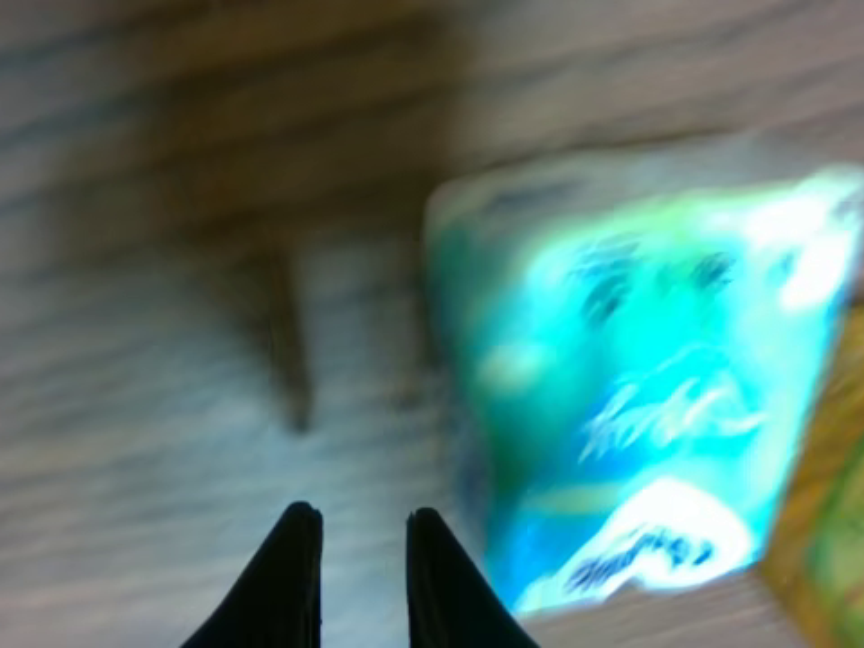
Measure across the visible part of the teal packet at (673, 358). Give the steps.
Real size ≈ 7.0 cm
Edge pixels: (640, 149), (708, 577)
Apparent size = √((708 - 640)² + (577 - 149)²) = 433 px
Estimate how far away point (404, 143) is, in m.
0.085
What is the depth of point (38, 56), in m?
0.073
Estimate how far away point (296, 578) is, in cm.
7.1
